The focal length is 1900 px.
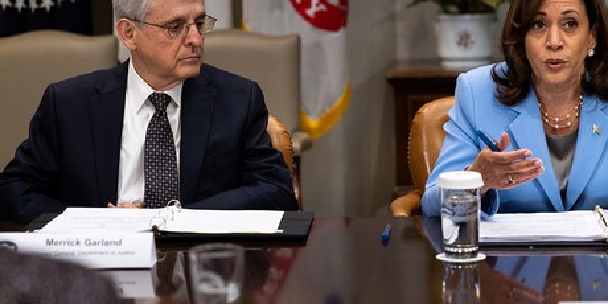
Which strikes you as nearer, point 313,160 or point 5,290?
point 5,290

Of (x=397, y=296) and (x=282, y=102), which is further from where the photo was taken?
(x=282, y=102)

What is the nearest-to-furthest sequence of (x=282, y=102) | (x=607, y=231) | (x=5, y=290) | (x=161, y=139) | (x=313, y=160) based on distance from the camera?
(x=5, y=290) < (x=607, y=231) < (x=161, y=139) < (x=282, y=102) < (x=313, y=160)

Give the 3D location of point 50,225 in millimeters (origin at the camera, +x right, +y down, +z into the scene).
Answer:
(-606, 175, 4566)

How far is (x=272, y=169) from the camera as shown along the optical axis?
18.3 feet

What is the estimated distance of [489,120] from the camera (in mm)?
5314

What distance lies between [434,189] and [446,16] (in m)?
3.93

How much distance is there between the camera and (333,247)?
14.2 ft

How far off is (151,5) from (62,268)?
3.94 m

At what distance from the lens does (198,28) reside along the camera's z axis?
5805mm

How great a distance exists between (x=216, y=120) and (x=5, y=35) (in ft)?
11.0

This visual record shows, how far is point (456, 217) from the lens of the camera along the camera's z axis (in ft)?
13.4

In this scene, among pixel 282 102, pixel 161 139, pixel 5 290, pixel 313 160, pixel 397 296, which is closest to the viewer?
pixel 5 290

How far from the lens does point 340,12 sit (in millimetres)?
9014

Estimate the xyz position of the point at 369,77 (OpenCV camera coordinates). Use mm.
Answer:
(337, -384, 9787)

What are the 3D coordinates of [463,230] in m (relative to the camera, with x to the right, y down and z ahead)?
(0.34, 0.17, 4.11)

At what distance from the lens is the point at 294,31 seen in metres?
8.98

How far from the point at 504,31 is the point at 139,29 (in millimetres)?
1132

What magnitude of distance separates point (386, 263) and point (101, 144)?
1.72m

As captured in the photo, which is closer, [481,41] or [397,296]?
[397,296]

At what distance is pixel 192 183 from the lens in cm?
557

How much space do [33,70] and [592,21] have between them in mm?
3120

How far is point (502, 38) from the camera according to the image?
5.40 m
